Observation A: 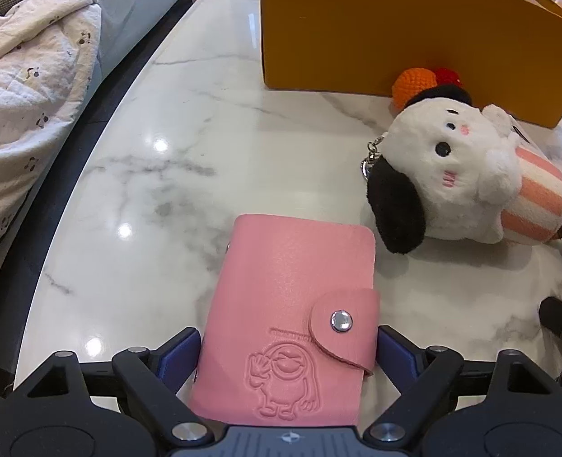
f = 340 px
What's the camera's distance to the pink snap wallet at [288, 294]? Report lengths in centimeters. 14.0 centimetres
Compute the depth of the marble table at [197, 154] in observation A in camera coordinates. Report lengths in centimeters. 22.3 centimetres
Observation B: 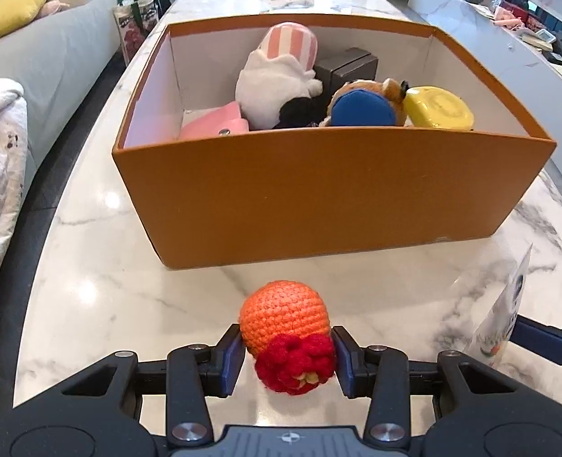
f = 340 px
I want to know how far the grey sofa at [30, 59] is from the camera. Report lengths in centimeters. 65.6 centimetres
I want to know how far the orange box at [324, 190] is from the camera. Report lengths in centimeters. 19.7 centimetres
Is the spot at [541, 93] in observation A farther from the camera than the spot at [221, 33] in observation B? No
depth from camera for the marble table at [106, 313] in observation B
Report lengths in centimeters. 22.6 centimetres
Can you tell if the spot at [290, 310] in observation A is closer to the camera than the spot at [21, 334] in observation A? Yes
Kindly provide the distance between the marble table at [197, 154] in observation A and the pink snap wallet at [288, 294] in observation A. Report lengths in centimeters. 12.9 centimetres
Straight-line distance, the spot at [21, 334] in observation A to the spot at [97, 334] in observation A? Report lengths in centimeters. 61.2 centimetres
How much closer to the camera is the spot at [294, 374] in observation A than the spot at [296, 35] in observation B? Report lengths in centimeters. 14.4 centimetres
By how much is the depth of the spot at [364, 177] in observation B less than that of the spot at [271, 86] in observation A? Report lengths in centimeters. 6.5 centimetres
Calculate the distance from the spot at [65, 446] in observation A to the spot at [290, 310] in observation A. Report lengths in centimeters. 10.2 centimetres
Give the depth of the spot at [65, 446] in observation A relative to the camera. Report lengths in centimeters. 4.5 centimetres
